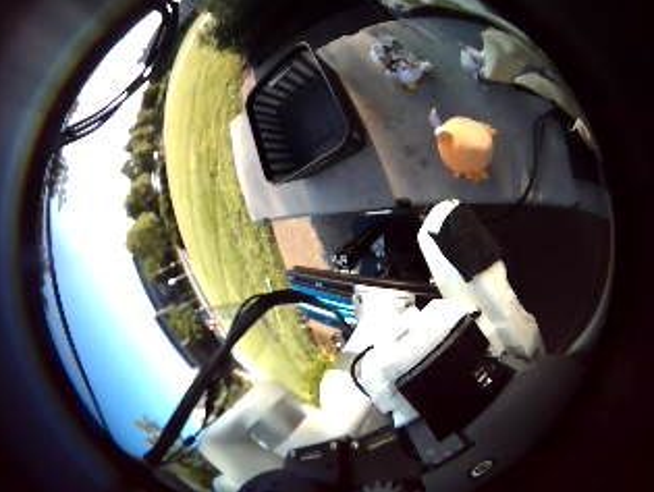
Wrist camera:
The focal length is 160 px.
The distance between the lens and the spot at <370, 287> is 0.3 meters.
Depth-wise, of the spot at <399, 150> and the spot at <268, 283>, the nearer is the spot at <399, 150>.
In this photo, of the spot at <407, 187> and the spot at <293, 331>, the one closer to the camera is the spot at <407, 187>.
Between the spot at <237, 279> and the spot at <289, 310>, the object deeper in the scene is the spot at <237, 279>.
